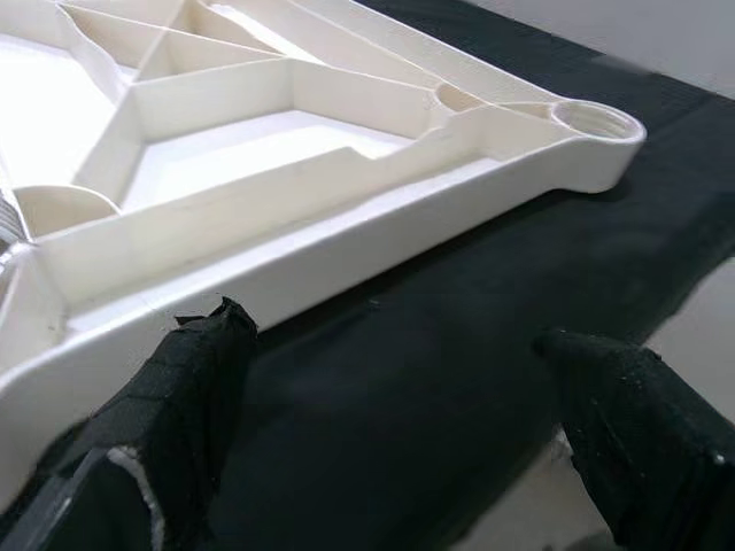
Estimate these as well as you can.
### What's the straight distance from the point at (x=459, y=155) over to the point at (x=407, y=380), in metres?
0.151

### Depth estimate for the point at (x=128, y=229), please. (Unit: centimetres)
16.7

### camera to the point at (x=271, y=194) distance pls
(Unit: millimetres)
206

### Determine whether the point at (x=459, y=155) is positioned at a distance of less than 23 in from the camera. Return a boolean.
true

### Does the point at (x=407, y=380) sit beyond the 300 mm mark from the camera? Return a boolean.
false

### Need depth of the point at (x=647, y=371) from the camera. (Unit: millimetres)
75

